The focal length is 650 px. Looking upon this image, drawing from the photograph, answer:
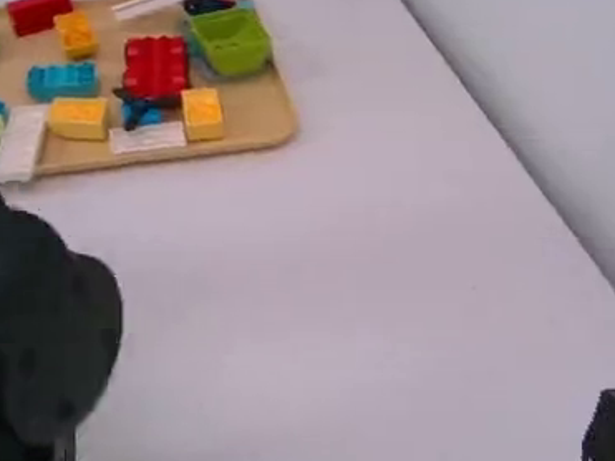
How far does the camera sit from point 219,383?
16.95 inches

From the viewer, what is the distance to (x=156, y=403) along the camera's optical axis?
1.371 ft

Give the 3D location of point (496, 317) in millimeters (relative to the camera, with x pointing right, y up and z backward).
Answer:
(136, -62, -481)

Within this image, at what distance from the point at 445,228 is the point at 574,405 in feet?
0.53

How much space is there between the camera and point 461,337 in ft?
1.53

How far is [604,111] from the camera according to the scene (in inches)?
20.19

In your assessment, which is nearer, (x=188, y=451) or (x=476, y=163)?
(x=188, y=451)

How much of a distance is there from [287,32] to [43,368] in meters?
0.58

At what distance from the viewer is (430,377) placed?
1.461 ft

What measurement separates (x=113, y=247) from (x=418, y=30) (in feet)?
1.40

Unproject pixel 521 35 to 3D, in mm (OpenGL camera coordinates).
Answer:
(196, 179, -595)

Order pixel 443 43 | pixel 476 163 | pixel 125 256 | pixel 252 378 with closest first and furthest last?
pixel 252 378 < pixel 125 256 < pixel 476 163 < pixel 443 43

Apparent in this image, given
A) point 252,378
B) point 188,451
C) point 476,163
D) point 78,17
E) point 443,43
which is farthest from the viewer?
point 443,43

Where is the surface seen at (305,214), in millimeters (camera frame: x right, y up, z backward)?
(-2, 13, -532)

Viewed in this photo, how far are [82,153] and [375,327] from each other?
292 millimetres

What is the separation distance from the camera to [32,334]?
17.9cm

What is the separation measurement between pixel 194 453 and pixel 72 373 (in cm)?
22.1

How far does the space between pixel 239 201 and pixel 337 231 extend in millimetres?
85

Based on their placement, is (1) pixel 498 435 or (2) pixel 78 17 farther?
(2) pixel 78 17

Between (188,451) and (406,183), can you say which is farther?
(406,183)

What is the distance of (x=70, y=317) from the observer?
0.637 ft

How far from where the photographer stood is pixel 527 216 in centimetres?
54.9

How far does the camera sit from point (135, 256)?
492 millimetres
